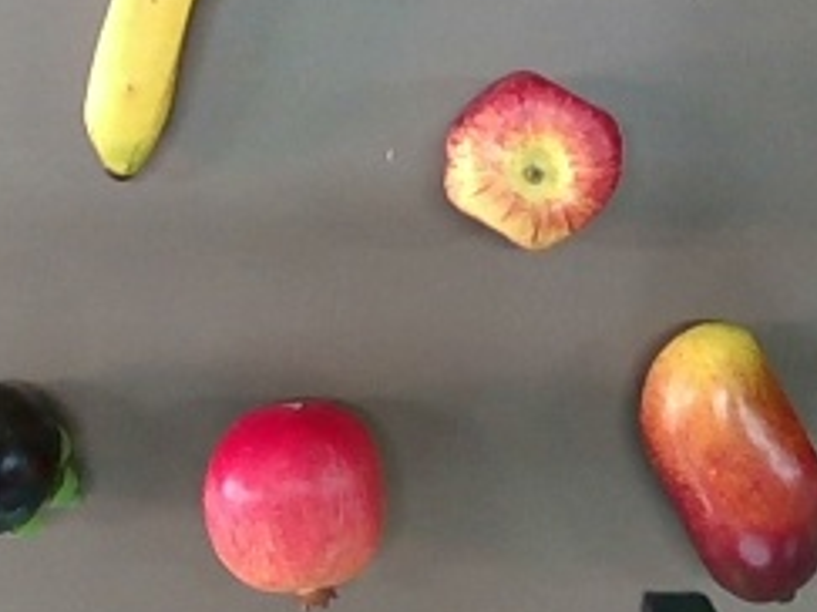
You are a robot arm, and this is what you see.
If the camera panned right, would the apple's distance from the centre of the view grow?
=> No
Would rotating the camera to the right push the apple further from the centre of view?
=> No
